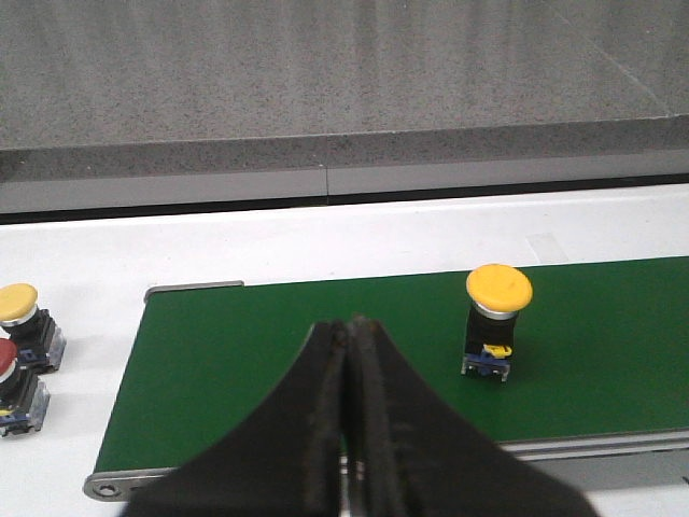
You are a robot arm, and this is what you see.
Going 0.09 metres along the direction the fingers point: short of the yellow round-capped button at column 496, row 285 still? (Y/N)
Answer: Y
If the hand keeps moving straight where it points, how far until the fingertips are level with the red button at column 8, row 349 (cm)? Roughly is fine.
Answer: ~23 centimetres
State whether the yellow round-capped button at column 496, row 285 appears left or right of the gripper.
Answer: Right
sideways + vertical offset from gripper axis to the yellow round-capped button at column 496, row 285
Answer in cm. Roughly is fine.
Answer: Right: 10 centimetres; down: 7 centimetres
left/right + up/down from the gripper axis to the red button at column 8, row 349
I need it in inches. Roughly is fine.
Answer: Left: 9 inches; down: 5 inches
